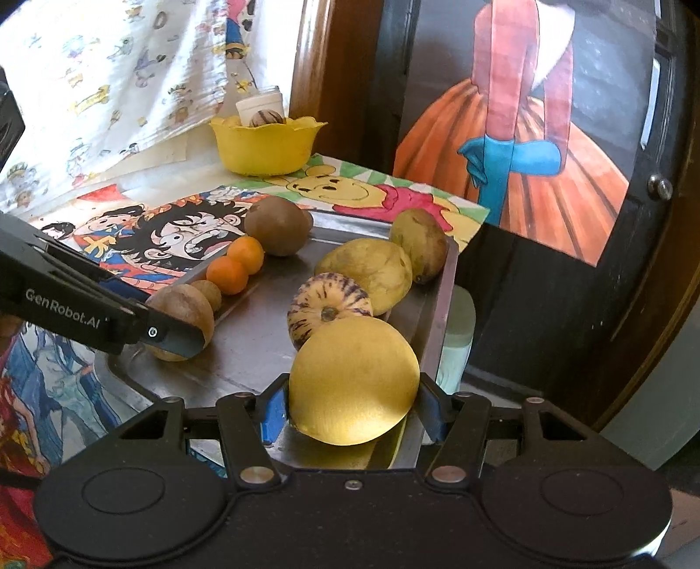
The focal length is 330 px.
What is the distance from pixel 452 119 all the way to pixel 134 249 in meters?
0.72

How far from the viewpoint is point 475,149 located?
0.69 meters

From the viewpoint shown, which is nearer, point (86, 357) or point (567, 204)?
point (86, 357)

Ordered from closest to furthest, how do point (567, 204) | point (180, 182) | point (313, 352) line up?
point (313, 352) → point (180, 182) → point (567, 204)

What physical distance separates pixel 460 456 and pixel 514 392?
3.492ft

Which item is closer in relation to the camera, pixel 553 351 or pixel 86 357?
pixel 86 357

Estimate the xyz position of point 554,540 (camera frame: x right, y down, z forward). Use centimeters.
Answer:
(3.1, 3.7, 3.4)

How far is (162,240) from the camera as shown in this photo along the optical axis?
1.026 feet

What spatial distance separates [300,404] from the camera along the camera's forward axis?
120 millimetres

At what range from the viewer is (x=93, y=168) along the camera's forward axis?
35.0cm

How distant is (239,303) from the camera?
9.42 inches

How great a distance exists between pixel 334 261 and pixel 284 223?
0.08 metres

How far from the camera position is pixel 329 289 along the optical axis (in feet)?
0.58

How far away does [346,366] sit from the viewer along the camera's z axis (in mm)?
117

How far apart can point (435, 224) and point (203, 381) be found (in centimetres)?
21.8

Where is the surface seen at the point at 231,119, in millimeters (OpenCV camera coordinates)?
(-223, -333, 502)

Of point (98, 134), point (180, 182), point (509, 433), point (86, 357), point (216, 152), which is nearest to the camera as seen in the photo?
point (509, 433)

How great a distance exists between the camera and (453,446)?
6.6 cm

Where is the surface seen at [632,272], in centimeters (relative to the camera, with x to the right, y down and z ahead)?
(72.5, -7.7, 61.7)

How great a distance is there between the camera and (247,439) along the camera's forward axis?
2.71 inches

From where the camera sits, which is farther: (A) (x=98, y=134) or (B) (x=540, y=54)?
(B) (x=540, y=54)

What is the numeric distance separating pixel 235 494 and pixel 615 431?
2.494 ft

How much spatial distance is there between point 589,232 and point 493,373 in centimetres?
53.3
